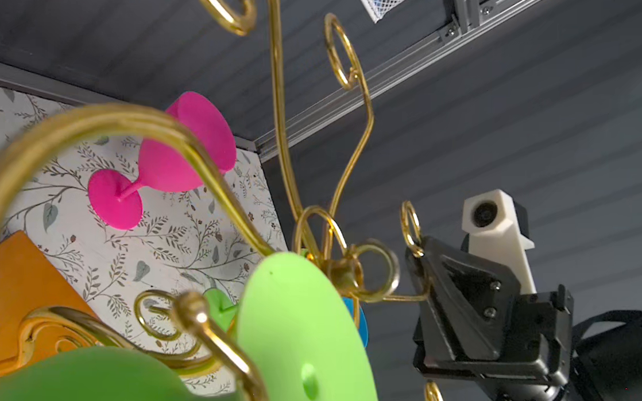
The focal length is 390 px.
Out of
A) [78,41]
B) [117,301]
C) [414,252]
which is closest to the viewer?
[414,252]

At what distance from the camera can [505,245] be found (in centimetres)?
31.8

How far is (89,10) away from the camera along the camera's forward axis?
416 millimetres

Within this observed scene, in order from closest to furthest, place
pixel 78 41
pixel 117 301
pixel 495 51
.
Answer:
pixel 117 301
pixel 78 41
pixel 495 51

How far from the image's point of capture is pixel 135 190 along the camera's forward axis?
1.479 ft

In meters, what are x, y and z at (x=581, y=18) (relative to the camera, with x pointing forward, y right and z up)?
(0.702, 0.407, 0.263)

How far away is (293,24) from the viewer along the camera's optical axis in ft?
1.901

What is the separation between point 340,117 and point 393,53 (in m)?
0.152

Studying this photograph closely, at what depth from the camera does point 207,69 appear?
59.3 centimetres

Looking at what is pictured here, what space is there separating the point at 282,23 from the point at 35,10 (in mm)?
296

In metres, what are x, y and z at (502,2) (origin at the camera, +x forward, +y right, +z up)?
(0.724, 0.295, 0.299)

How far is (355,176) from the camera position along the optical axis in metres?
0.834

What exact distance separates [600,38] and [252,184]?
612mm

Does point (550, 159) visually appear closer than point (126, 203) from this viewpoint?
No

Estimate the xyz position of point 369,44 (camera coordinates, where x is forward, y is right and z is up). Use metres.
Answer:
(0.710, 0.077, 0.242)

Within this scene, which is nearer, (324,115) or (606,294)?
(606,294)

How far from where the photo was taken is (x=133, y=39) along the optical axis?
1.576 feet

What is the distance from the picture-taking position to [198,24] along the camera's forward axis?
0.503 meters

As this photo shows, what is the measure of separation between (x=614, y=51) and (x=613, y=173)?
0.174 meters

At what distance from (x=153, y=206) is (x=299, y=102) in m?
0.394

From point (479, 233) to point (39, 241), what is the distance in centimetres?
41.3

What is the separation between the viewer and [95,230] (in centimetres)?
42.2

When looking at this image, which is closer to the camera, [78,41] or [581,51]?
[78,41]
